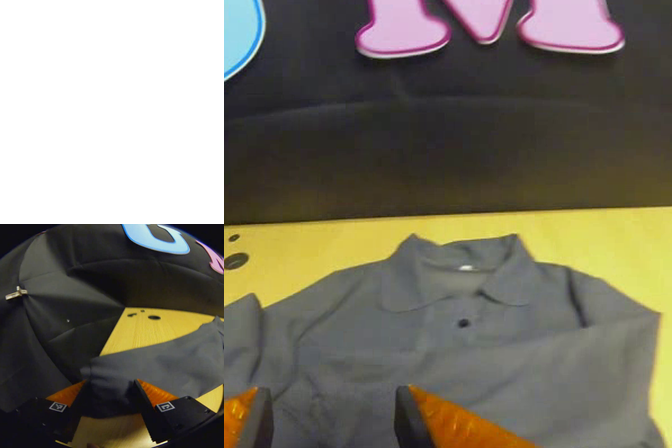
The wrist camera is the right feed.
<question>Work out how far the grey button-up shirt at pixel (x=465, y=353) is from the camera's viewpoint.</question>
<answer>around 0.390 m</answer>
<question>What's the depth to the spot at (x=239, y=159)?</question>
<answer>around 0.511 m</answer>
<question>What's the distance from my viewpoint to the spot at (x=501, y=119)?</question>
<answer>around 0.510 m</answer>
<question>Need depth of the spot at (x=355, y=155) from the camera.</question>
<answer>around 0.538 m</answer>
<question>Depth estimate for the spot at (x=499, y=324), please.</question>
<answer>around 0.432 m</answer>
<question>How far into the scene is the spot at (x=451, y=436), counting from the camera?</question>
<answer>around 0.104 m</answer>
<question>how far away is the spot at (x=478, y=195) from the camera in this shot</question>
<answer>around 0.626 m</answer>
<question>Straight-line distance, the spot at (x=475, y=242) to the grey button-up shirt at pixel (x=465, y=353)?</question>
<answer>around 0.231 m</answer>
